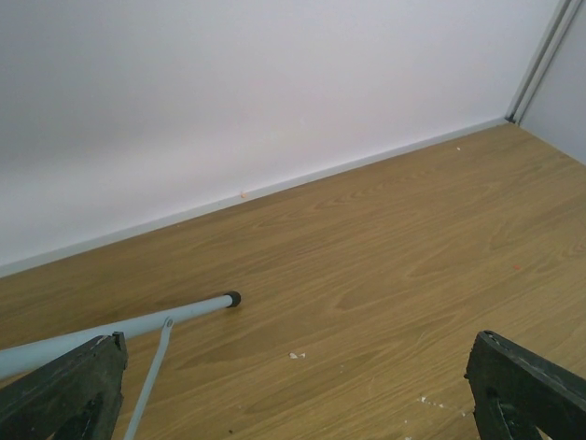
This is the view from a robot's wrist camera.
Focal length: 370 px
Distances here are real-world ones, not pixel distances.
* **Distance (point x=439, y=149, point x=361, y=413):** 50.6 cm
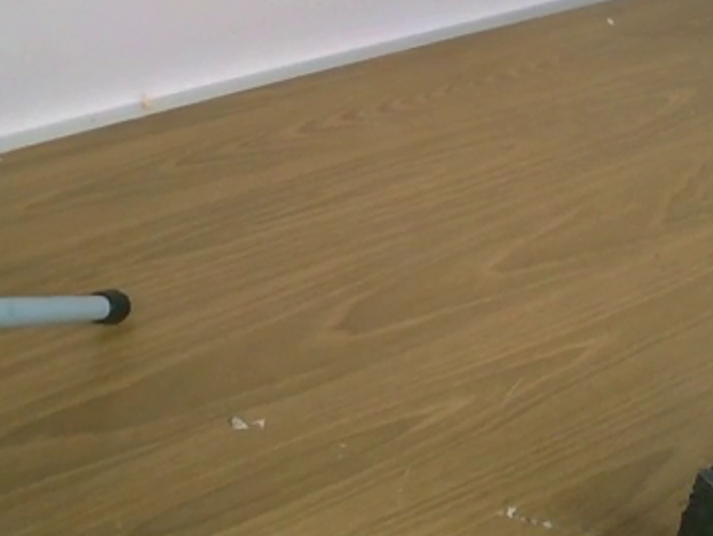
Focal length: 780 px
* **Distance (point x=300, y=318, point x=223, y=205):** 10.2 cm
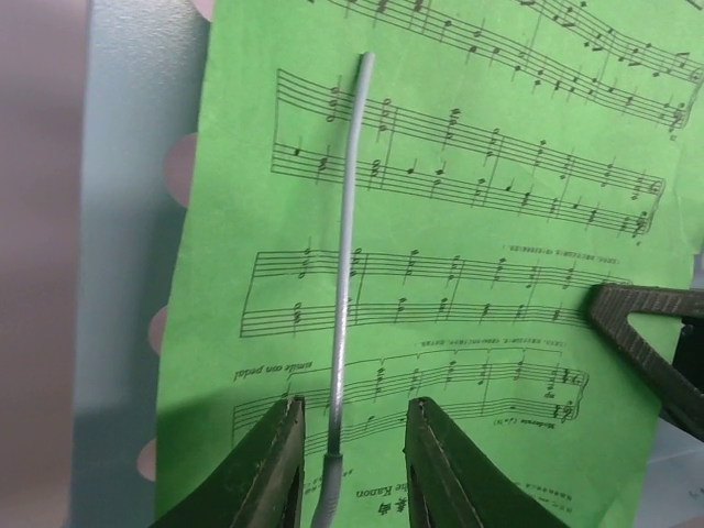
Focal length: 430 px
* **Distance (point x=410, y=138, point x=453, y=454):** 8.7 cm
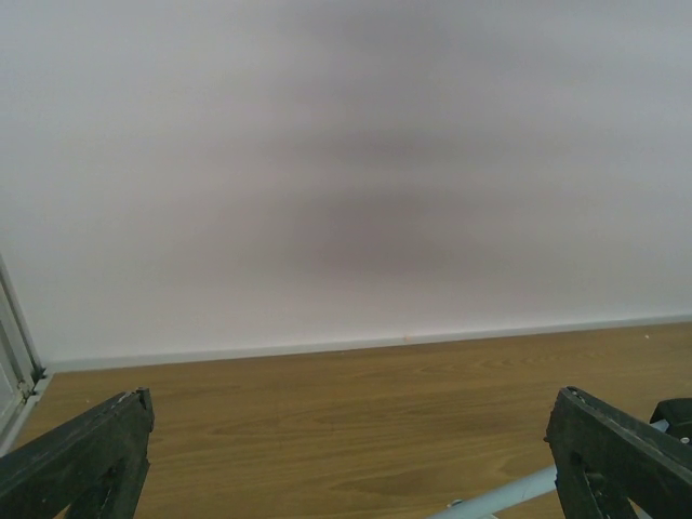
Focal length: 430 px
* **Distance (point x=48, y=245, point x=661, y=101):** 82.7 cm
